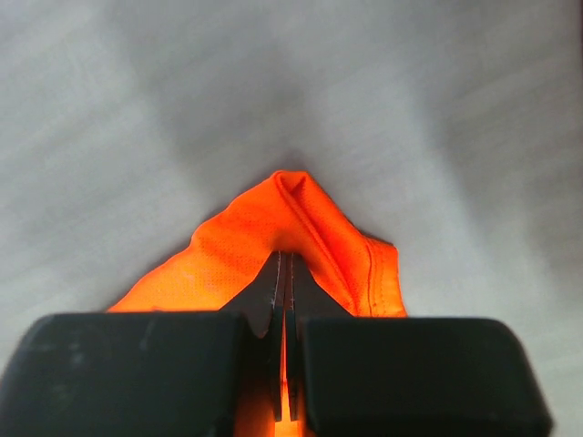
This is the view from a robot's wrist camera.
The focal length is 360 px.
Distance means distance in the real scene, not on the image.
The point at (238, 124) and the point at (511, 97) sit about 9.6 centimeters from each other.
The range from the camera to the point at (238, 124) is 13.5 centimeters.
The camera depth at the point at (511, 97) is 11.9 centimeters.
